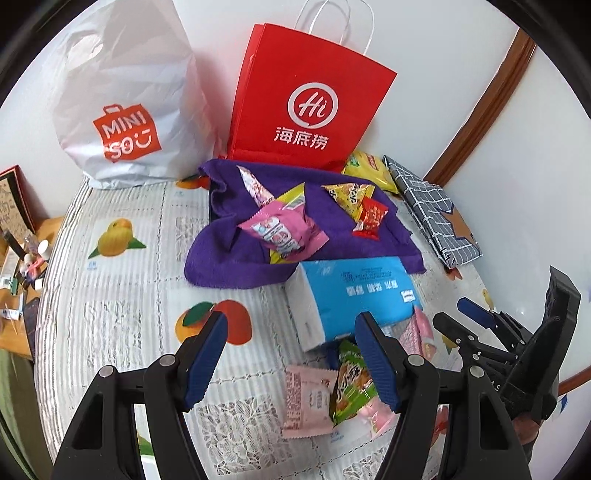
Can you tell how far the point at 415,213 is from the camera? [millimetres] 486 mm
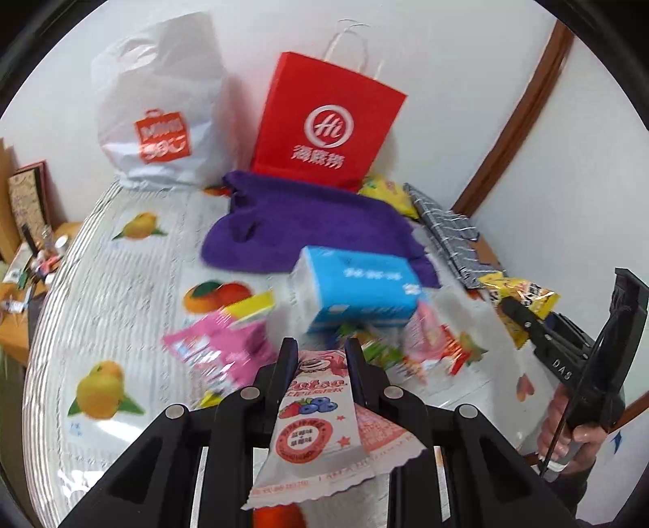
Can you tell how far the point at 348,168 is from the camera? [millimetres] 452 mm
